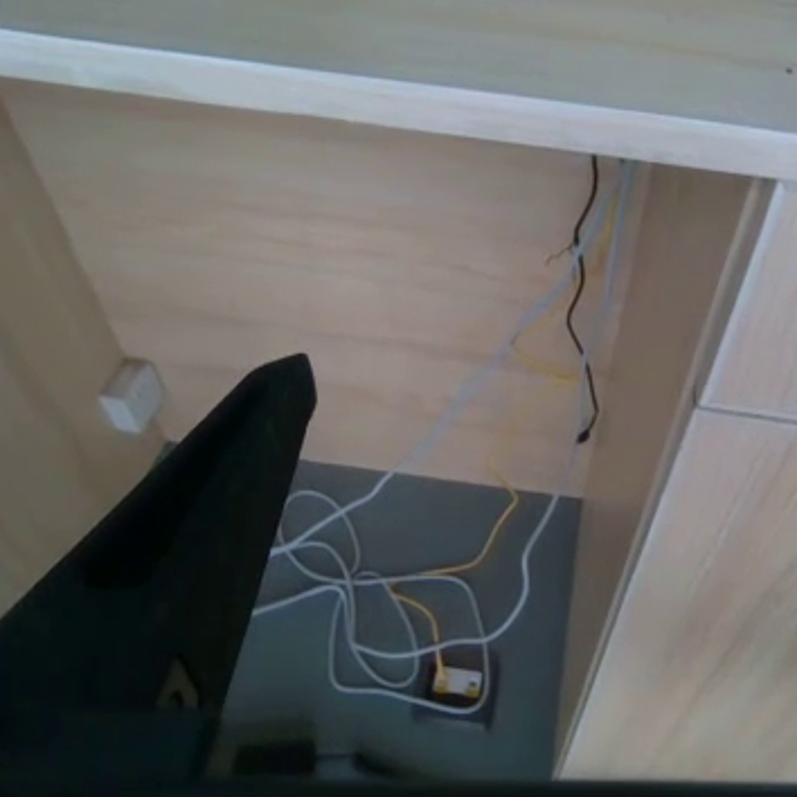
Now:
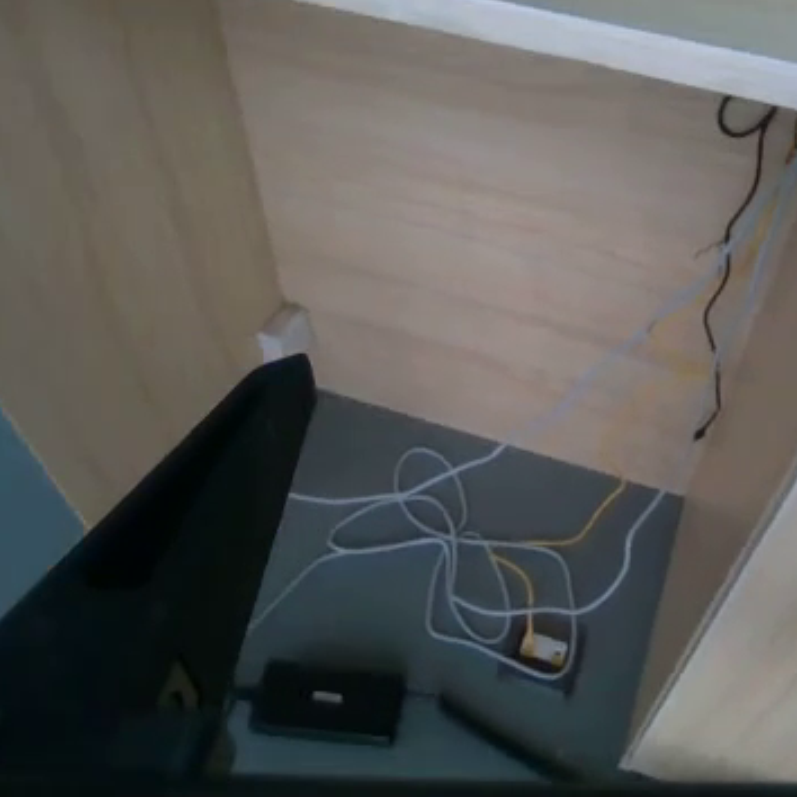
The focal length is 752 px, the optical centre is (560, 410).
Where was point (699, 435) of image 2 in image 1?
[583, 438]
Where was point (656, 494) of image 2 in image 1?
[550, 501]
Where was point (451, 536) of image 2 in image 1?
[346, 581]
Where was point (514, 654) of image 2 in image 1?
[426, 693]
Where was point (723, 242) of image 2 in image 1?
[573, 245]
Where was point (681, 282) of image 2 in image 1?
[540, 289]
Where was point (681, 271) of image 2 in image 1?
[538, 278]
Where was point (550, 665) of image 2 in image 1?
[466, 698]
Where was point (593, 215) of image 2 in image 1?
[438, 231]
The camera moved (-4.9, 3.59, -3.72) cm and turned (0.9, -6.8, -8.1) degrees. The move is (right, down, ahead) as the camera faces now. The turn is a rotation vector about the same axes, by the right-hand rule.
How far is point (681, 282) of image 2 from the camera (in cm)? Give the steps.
Match in image 1: (540, 289)
Lens distortion: small
Without the rotation = (540, 289) rotated by (-0.9, 6.8, 8.1) degrees = (646, 305)
Parallax in x = 646 - 681 = -35 px
Pixels from centre = 646 - 560 = 86 px
Depth = (focal length * move right - pixels from centre * move ahead) / parallax = (752 * (-4.9) - 86 * (-3.72)) / (-35) = (-3684.8 - (-319.92)) / (-35) = -3364.88 / (-35) = 96.1 cm
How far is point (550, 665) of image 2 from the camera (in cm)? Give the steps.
Match in image 1: (466, 698)
Lens distortion: small
Without the rotation = (466, 698) rotated by (-0.9, 6.8, 8.1) degrees = (515, 699)
Parallax in x = 515 - 550 = -35 px
Pixels from centre = 515 - 560 = -45 px
Depth = (focal length * move right - pixels from centre * move ahead) / parallax = (752 * (-4.9) - (-45) * (-3.72)) / (-35) = (-3684.8 - 167.4) / (-35) = -3852.2 / (-35) = 110.1 cm
